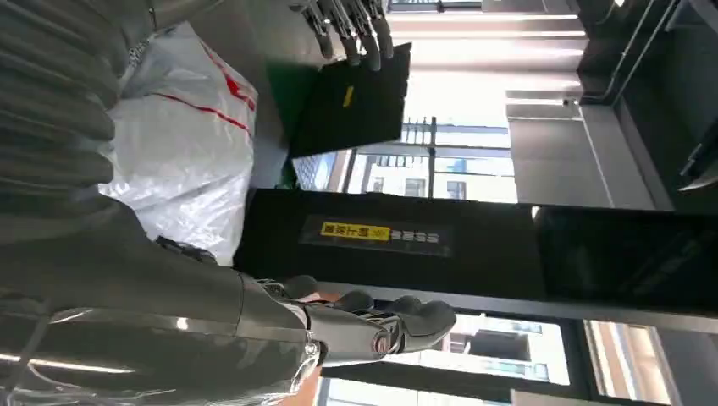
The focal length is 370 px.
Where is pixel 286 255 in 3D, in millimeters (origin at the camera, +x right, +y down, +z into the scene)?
(-99, 67, 499)

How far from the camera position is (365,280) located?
1.512ft

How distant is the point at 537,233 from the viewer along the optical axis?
465 mm

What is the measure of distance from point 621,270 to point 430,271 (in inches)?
8.61

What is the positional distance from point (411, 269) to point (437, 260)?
0.035 metres

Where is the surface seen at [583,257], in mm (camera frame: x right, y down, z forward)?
(269, 62, 436)

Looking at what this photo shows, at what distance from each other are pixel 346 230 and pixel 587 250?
0.302 m

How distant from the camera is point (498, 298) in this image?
42.3 centimetres

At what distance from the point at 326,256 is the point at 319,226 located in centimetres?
5.2

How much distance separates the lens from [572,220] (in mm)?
468

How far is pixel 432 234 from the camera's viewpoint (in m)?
0.487

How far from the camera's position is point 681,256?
421 mm

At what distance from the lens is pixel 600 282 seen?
0.414m

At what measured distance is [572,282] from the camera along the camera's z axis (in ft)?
1.375

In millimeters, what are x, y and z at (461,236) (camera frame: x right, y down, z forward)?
(134, 40, 479)

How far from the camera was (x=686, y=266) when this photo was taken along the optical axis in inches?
16.24
